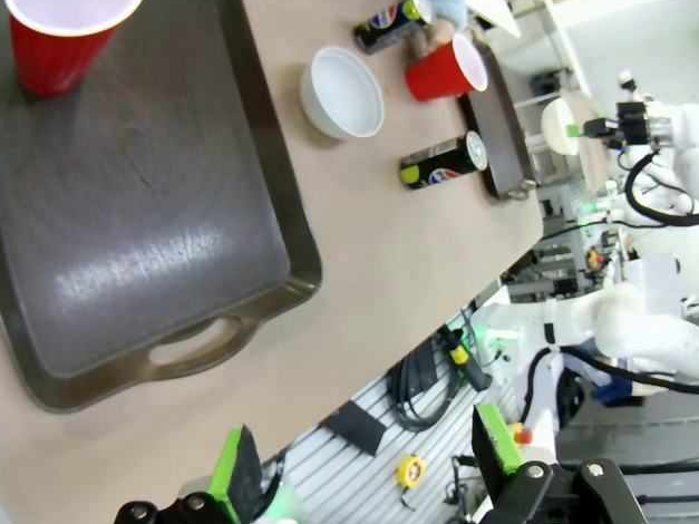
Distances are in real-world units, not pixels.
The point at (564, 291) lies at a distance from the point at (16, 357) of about 2.859 metres.
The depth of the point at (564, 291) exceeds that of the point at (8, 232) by 2.285 metres.
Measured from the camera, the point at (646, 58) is 3.249 metres away.
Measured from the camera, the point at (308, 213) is 0.424 metres away.
